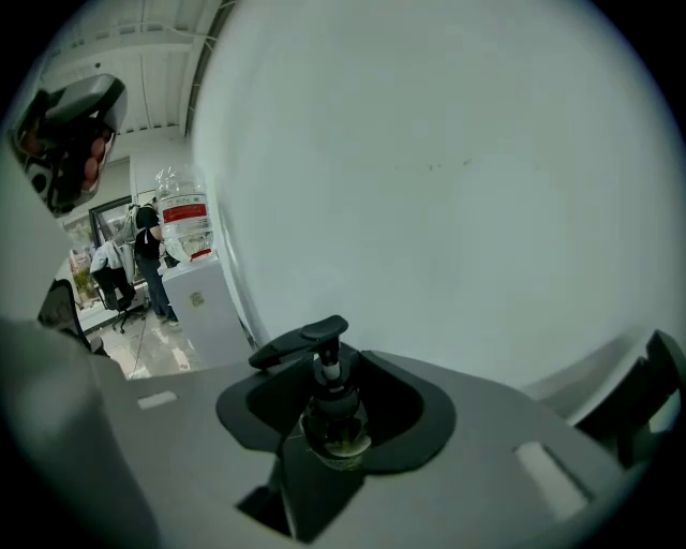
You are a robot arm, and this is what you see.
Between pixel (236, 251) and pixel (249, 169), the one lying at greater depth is pixel (236, 251).
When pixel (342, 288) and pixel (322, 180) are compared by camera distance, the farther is pixel (342, 288).
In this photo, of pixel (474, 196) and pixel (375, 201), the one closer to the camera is pixel (474, 196).
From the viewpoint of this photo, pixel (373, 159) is 17 centimeters away.
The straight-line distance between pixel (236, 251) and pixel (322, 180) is 71 centimeters.
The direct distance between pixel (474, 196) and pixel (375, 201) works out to 11 centimeters.
